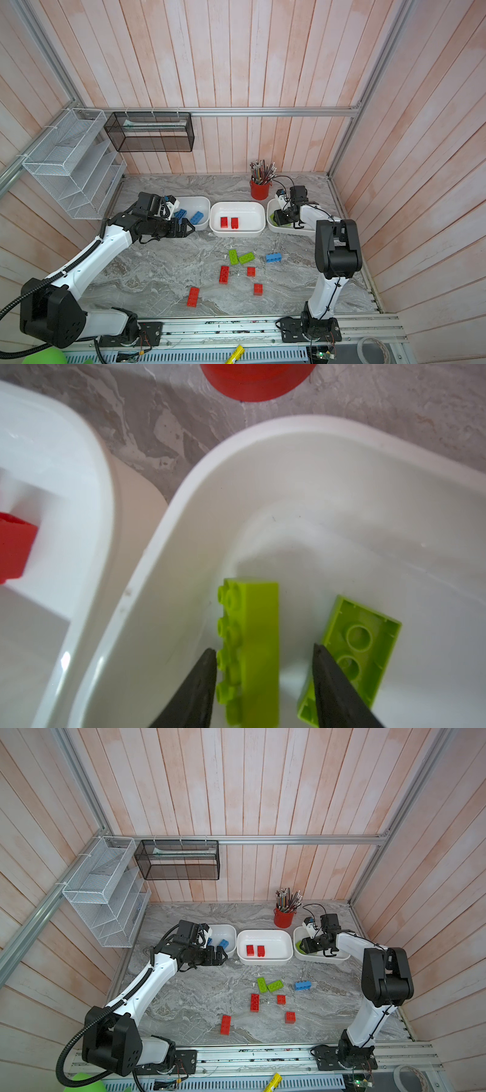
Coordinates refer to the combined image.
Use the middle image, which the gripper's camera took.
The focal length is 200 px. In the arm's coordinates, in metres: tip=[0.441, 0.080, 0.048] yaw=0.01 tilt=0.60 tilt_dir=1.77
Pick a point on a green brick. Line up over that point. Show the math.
Green brick: at (258, 616)
Spot straight below the gripper: (267, 656)
Gap right in the picture ~ -0.004 m
Gap up in the picture ~ 0.018 m
Picture right, in the arm's axes = (cos(yaw), sin(yaw)) = (cos(0.01), sin(0.01)) = (1.000, 0.010)
Picture up, in the arm's axes = (-sin(yaw), cos(yaw)) = (-0.010, 1.000)
Move = gap right * picture right + gap up * picture up = -0.004 * (1.000, 0.010) + 0.018 * (-0.010, 1.000) = (-0.004, 0.018) m
New position = tip + move = (0.441, 0.080) + (-0.004, 0.018) = (0.437, 0.098) m
Length of the move = sqrt((-0.004)**2 + 0.018**2) = 0.018 m
Lined up to begin with (within 0.02 m)? 0.018 < 0.02, so yes
